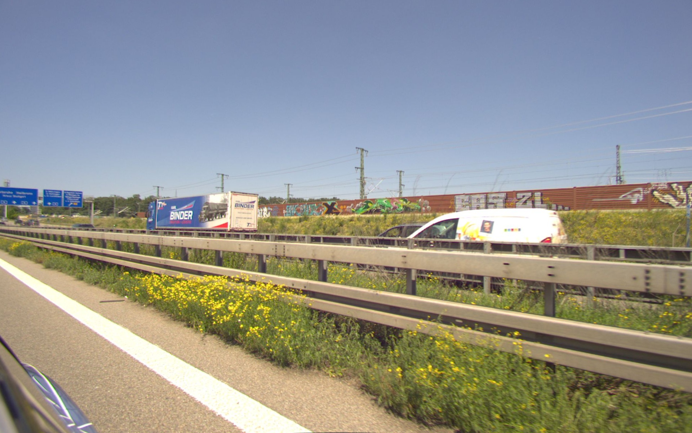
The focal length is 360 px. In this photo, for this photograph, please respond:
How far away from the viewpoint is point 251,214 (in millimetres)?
26170

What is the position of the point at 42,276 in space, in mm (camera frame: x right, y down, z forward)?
(-8223, 1629, 9926)

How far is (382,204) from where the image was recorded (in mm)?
45194

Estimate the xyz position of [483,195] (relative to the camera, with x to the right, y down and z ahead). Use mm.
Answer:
(14605, -2005, 36871)

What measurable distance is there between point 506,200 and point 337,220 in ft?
67.5

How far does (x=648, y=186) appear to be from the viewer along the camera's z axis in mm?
28338

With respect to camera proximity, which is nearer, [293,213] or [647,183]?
[647,183]

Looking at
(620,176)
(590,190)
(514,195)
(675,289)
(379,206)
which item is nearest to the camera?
(675,289)

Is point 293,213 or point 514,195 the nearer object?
point 514,195

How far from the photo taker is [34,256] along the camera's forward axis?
46.1 ft

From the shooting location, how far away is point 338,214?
49.9 meters

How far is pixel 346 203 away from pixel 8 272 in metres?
39.6

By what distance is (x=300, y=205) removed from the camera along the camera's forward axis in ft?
182

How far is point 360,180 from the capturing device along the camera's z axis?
5937cm

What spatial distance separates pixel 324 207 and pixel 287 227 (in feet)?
19.4

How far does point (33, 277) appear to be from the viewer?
971cm

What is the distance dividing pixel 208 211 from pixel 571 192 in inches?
1232

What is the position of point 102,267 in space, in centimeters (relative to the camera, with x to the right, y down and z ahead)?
(-653, 140, 987)

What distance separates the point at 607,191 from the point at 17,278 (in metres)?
37.4

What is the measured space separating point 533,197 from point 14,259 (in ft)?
121

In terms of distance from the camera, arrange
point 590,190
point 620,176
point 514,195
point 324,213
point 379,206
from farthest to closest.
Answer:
1. point 620,176
2. point 324,213
3. point 379,206
4. point 514,195
5. point 590,190

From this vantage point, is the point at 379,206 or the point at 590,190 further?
the point at 379,206

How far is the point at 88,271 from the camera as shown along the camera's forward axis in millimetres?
9398
